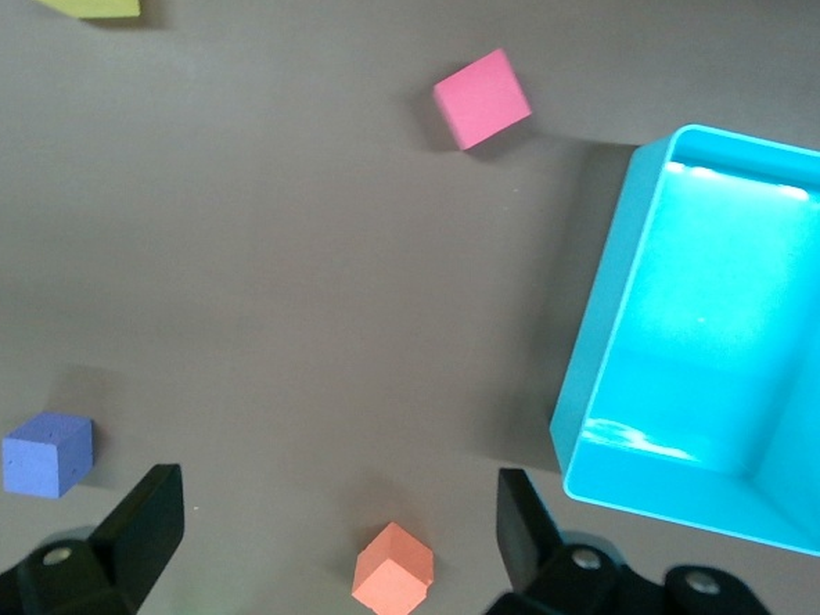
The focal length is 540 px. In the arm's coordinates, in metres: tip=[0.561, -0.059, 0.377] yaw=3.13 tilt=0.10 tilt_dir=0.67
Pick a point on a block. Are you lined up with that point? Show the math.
Block: at (482, 99)
Where the gripper would land: (396, 276)
Error right in the picture: about 0.074 m
Error up in the picture: about 0.158 m
Picture right, in the arm's axes = (cos(yaw), sin(yaw)) = (cos(3.13), sin(3.13)) = (-1.000, 0.012)
Picture up, in the arm's axes = (-sin(yaw), cos(yaw)) = (-0.012, -1.000)
Move = error right * picture right + error up * picture up = 0.074 * (-1.000, 0.012) + 0.158 * (-0.012, -1.000) = (-0.076, -0.157) m
New position = tip + move = (0.561, -0.059) + (-0.076, -0.157) = (0.485, -0.216) m
Distance to move = sqrt((-0.076)^2 + (-0.157)^2) = 0.174 m
Lined up (within 0.02 m)? 0.174 >= 0.02, so no
